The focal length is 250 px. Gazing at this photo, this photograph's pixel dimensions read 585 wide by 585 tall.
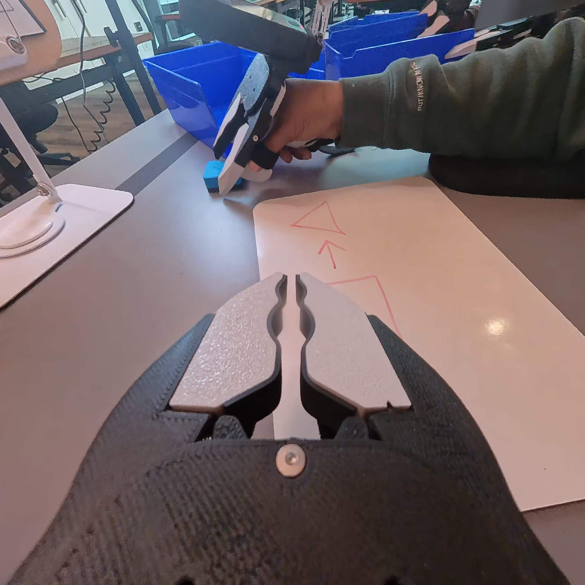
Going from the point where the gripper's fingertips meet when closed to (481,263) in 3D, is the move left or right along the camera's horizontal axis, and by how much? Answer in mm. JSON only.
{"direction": "right", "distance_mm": 176}

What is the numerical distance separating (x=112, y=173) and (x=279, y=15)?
0.34 m

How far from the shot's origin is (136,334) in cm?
21.3

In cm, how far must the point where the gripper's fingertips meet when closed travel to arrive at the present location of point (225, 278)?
12.0

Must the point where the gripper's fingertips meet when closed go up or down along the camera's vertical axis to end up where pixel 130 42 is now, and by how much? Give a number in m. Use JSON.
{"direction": "up", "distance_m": 0.582}

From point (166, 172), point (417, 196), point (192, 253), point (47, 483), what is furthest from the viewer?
point (166, 172)

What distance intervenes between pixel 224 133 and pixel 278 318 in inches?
13.06

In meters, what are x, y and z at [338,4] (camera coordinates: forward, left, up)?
(2.863, -0.538, 3.360)

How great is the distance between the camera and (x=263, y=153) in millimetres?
292

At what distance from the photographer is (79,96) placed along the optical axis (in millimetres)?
3501

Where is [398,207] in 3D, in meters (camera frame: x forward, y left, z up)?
(0.287, -0.124, 0.099)

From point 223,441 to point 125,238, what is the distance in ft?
1.06

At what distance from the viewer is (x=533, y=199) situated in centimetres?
27.7

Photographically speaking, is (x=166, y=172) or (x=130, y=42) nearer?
(x=166, y=172)

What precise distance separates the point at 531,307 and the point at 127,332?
13.25 inches

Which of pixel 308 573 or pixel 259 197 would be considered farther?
pixel 259 197

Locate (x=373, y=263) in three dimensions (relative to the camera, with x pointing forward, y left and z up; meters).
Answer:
(0.238, -0.078, 0.028)

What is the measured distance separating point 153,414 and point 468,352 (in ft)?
0.66

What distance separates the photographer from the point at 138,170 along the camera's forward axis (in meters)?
0.41

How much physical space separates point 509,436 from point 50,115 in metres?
2.80

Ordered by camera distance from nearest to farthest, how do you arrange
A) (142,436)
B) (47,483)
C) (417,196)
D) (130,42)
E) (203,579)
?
(203,579), (142,436), (47,483), (417,196), (130,42)

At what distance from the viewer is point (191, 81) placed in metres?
0.32

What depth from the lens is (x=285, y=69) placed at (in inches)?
9.70

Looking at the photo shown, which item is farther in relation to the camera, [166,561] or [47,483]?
[47,483]

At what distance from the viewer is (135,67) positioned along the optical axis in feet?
2.02

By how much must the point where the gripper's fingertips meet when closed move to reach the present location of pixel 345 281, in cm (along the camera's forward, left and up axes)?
(8.4, -5.0, 0.1)

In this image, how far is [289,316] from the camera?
0.688 feet
